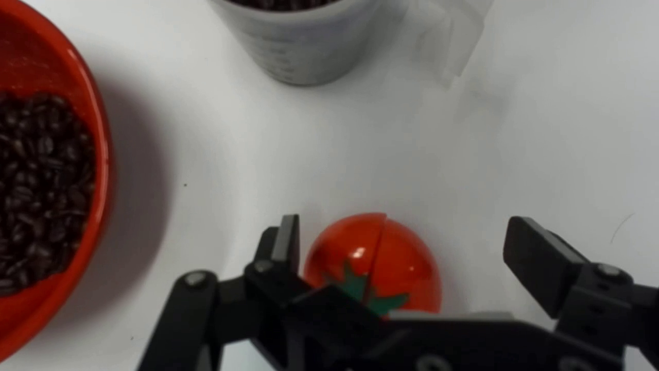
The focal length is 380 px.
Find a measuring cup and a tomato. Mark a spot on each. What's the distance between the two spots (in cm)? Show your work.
Measuring cup: at (302, 44), depth ≈ 13.7 cm
Tomato: at (369, 256), depth ≈ 15.5 cm
Difference across the image ≈ 8.4 cm
Depth difference = 15.5 − 13.7 = 1.8 cm
Total distance = √(difference across the image² + depth difference²) = √(8.4² + 1.8²) = 8.6 cm
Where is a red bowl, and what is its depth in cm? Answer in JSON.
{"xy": [42, 63], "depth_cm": 18.5}
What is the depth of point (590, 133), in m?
0.191
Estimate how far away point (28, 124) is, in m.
0.194
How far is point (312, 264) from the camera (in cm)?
16.5
